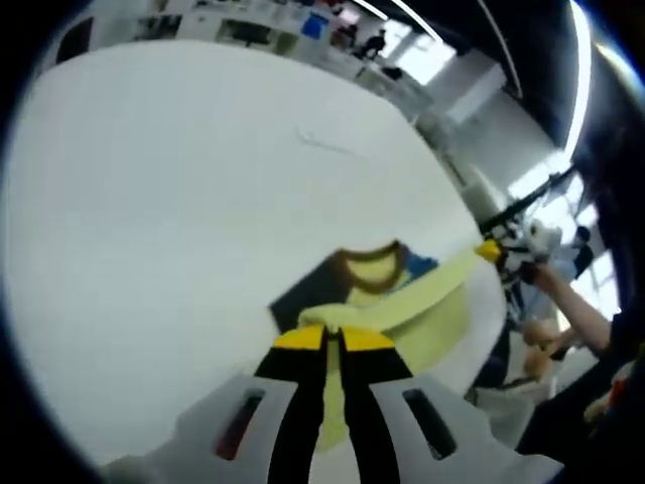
(1) Distance of the white worktop located at <151, 202> relative to pixel <267, 182>?
[1] 0.278 m
[2] 0.161 m
Solution: 2
(2) Does the camera see pixel <463, 160> from a shorter distance than pixel <239, 275>?
[1] Yes
[2] No
Solution: 2
(3) how much further is pixel <222, 86> than the white worktop located at <151, 202> from the cam
[1] 0.319 m
[2] 0.083 m
[3] 0.162 m
Solution: 3
(4) From the camera, how far is pixel <422, 67>?
[1] 3.534 m
[2] 2.007 m
Solution: 1
(5) Estimate the true distance between pixel <185, 182> and pixel <495, 123>.
[1] 5.516 m
[2] 1.329 m
[3] 2.708 m
[4] 11.236 m
Solution: 1
(6) Find the depth of pixel <185, 182>.
[1] 0.111 m
[2] 0.214 m
Solution: 2
(7) Compute the depth of pixel <267, 182> in camera coordinates.
[1] 0.073 m
[2] 0.037 m
[3] 0.144 m
[4] 0.283 m
Solution: 4
(8) What distance separates pixel <495, 123> from the camera?
[1] 4.767 m
[2] 3.241 m
Solution: 2
